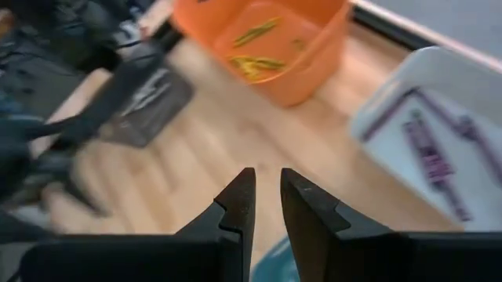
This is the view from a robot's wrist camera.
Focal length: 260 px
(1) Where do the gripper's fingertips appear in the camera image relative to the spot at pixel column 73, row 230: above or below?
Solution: above
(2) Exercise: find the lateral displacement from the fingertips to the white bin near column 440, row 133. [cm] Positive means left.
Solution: -23.0
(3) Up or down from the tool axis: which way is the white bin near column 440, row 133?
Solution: down
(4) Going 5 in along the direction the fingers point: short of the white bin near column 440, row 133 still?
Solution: yes
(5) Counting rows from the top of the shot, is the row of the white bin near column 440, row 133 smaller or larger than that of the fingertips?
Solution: smaller
